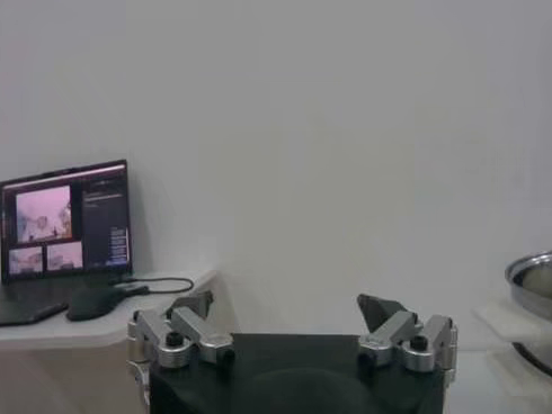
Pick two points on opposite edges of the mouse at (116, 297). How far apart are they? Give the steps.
Actual span ≈ 13.1 cm
Opposite edges: (69, 309), (148, 289)
Span in the image = √((148 - 69)² + (309 - 289)²) = 81 px
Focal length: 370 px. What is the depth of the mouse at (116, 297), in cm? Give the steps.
Depth = focal length × actual span / span in the image = 370 × 13.1 / 81 = 59.8 cm
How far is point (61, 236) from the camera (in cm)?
86.0
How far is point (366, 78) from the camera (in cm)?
71.7
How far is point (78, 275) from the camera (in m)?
0.838
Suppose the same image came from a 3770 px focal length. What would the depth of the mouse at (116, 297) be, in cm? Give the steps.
Depth = focal length × actual span / span in the image = 3770 × 13.1 / 81 = 609.7 cm
